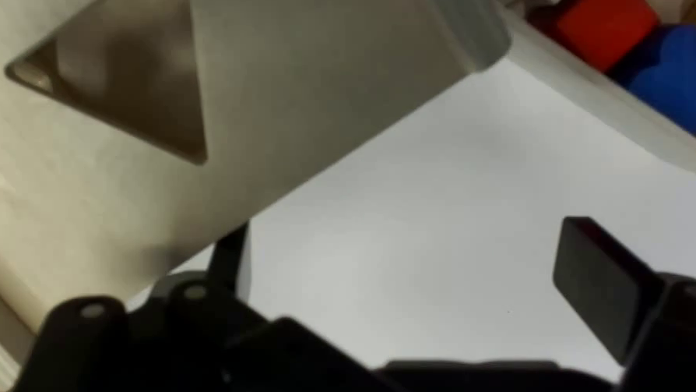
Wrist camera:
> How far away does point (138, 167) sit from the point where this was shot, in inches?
approximately 5.1 inches
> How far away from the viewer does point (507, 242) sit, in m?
approximately 0.293 metres
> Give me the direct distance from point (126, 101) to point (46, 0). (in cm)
approximately 2.9 centimetres
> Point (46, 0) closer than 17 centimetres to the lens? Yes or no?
yes
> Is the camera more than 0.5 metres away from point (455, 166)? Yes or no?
no
